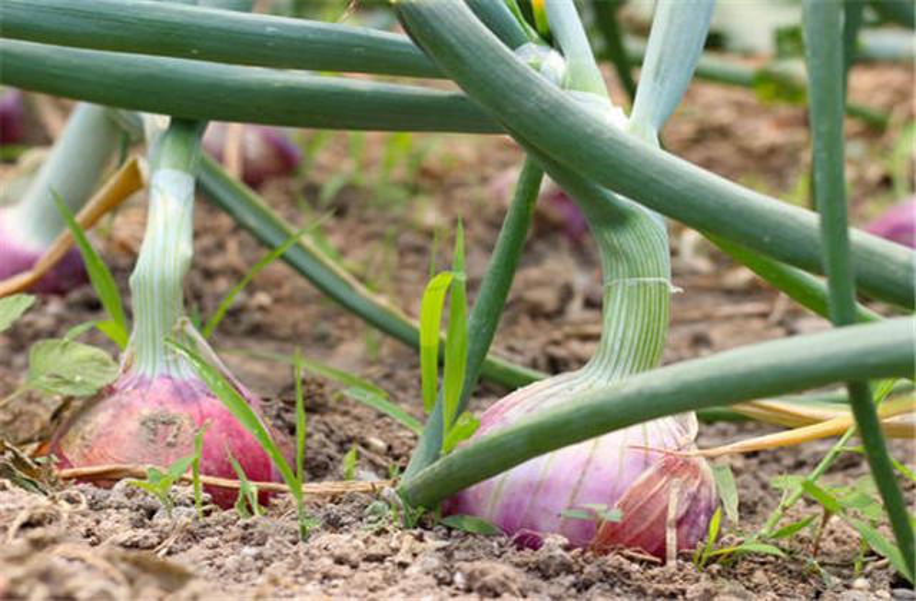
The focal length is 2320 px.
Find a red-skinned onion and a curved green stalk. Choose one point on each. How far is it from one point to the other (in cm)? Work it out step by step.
Red-skinned onion: at (152, 365), depth: about 67.2 cm
Curved green stalk: at (329, 272), depth: about 82.3 cm
Offset across the image: about 5.2 cm
Depth offset = 82.3 - 67.2 = 15.1 cm
Total distance = sqrt(offset across the image^2 + depth offset^2) = sqrt(5.2^2 + 15.1^2) = 16.0 cm
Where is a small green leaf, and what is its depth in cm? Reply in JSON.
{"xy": [454, 339], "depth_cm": 62.4}
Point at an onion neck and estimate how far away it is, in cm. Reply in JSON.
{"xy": [165, 252], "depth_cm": 68.3}
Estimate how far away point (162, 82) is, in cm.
69.3
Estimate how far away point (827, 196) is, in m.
0.546
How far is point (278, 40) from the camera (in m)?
0.653
